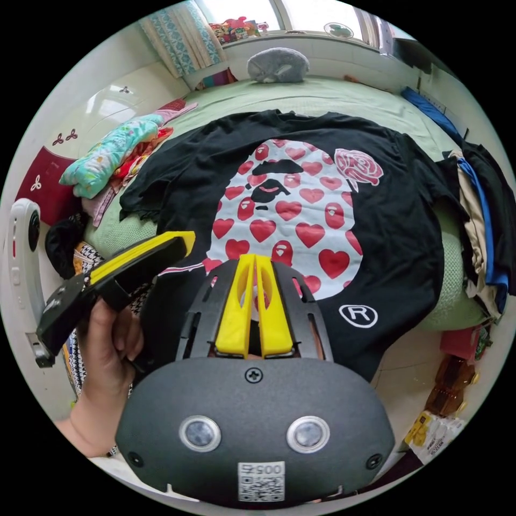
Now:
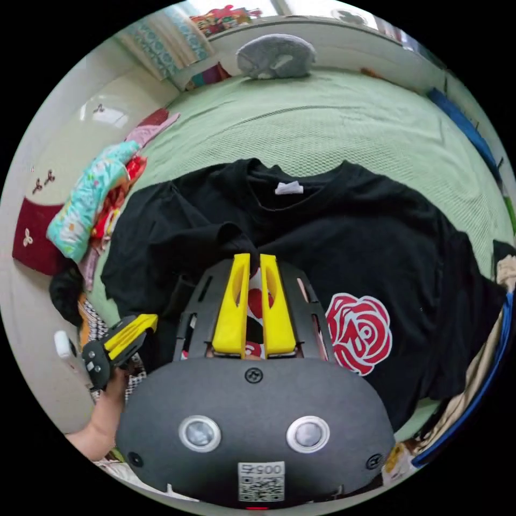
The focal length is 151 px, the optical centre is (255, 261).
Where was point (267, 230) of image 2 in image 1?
[290, 131]
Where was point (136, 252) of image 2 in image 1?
[179, 157]
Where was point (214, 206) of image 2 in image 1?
[252, 128]
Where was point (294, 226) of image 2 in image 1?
[305, 129]
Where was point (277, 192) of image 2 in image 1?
[294, 116]
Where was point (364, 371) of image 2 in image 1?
[373, 182]
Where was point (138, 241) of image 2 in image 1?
[182, 152]
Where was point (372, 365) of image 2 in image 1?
[376, 179]
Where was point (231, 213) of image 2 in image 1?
[266, 129]
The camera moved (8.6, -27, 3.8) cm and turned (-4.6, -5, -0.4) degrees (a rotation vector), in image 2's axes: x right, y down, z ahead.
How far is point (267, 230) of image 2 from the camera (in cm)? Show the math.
Match in image 1: (290, 131)
Lens distortion: too large to triangulate
Estimated depth ~ 18.9 cm
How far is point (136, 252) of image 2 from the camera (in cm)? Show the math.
Match in image 1: (179, 157)
Lens distortion: too large to triangulate
Estimated depth ~ 25.8 cm
